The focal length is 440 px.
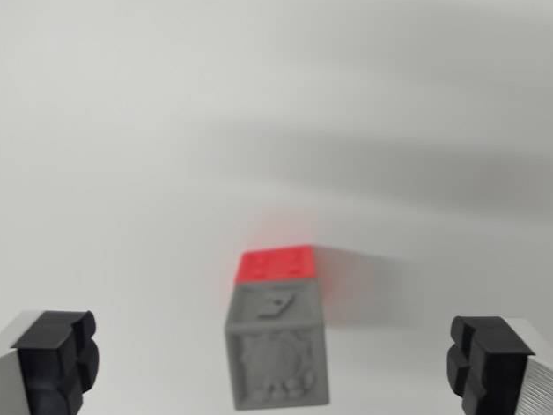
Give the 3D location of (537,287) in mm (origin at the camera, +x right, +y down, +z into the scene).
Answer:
(201, 62, 343)

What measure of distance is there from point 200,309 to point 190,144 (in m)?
0.133

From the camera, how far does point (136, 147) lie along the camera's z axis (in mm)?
324

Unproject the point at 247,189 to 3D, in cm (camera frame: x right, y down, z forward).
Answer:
(-2.1, -1.3, 33.0)

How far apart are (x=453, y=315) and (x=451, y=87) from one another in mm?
175

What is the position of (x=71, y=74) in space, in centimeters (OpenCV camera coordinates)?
(-14.1, -9.2, 31.2)

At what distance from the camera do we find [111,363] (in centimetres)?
37.5

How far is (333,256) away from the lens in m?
0.342

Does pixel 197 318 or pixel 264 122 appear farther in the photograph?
pixel 197 318

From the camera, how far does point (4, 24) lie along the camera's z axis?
0.999ft

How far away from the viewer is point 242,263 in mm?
325

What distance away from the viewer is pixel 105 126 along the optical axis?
32.1 cm

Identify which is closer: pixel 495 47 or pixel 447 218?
pixel 495 47

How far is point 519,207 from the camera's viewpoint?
32.6cm

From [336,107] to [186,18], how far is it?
4.61 inches

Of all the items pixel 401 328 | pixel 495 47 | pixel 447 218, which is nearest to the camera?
pixel 495 47

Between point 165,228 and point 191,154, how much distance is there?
6.1cm

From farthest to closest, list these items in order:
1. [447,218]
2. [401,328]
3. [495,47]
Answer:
[401,328]
[447,218]
[495,47]

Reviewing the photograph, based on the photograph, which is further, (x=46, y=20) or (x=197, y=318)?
(x=197, y=318)

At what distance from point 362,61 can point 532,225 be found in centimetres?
17.4

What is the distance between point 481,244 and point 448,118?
0.099 metres

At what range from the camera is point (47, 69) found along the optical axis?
31.2 centimetres

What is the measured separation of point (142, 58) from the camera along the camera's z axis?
1.008 ft
